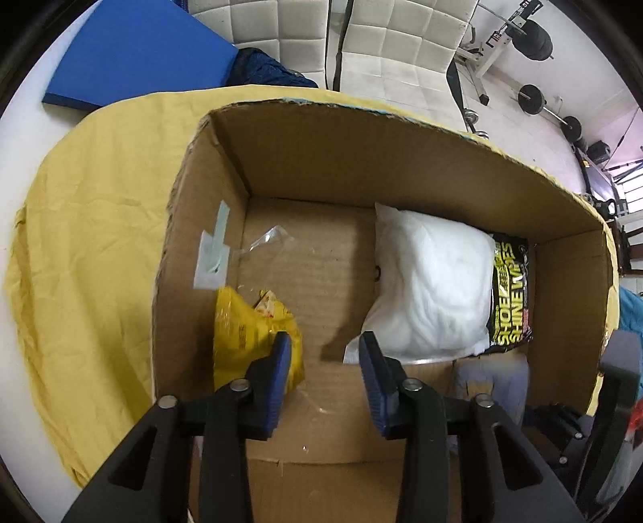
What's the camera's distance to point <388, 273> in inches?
About 6.1 inches.
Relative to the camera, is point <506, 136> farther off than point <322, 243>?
Yes.
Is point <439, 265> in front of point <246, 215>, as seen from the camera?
Yes.
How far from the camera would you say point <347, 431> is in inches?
About 7.0 inches.
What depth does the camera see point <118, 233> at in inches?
About 6.5 inches.
